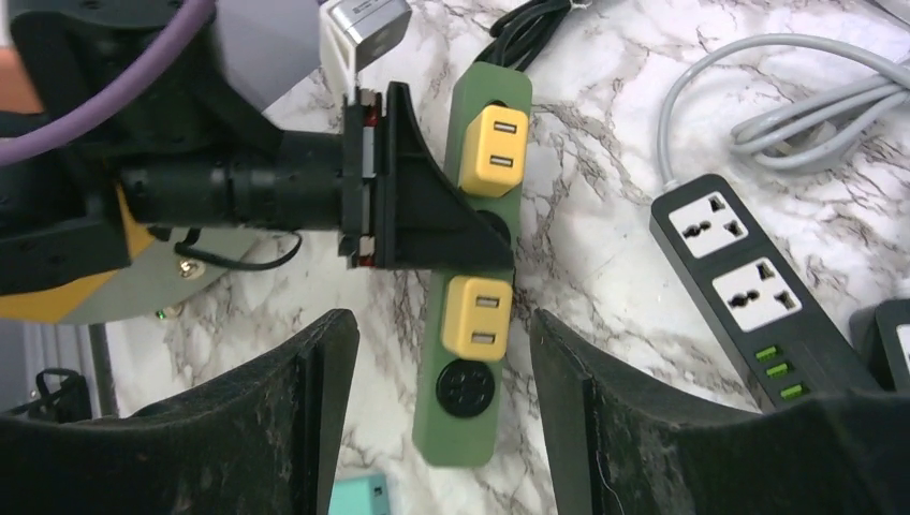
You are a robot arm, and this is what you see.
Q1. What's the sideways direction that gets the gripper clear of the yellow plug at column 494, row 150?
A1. left

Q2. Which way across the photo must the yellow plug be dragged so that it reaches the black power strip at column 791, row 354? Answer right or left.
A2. right

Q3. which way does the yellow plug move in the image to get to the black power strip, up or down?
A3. down

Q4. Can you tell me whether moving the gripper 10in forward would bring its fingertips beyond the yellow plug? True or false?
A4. true

